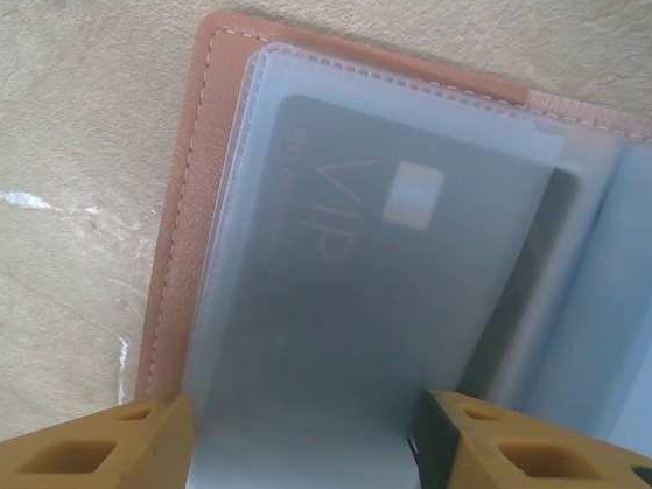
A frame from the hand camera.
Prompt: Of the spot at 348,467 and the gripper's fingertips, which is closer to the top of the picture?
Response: The gripper's fingertips are closer to the top edge than the spot at 348,467.

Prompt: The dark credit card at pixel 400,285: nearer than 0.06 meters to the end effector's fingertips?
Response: Yes.

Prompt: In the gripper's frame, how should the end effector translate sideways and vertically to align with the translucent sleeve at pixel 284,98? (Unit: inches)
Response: You'd move 0.2 inches left and 2.3 inches up.

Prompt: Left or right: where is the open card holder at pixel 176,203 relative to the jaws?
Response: Left, that's it.

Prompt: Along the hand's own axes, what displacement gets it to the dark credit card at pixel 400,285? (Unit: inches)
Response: In the end effector's own frame, reaching the dark credit card at pixel 400,285 takes a move of 0.7 inches right, 1.0 inches up and 0.3 inches forward.

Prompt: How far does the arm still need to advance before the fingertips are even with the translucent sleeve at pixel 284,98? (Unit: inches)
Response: Something like 0.8 inches.

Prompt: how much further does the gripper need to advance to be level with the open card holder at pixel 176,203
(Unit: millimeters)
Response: Roughly 17 millimeters ahead of the tips.

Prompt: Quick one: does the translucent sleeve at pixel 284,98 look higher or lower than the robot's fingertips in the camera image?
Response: The translucent sleeve at pixel 284,98 is higher in the camera image.

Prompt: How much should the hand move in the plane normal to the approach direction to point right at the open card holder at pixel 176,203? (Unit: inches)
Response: It's 1.0 inches left and 1.5 inches up in the gripper's frame.

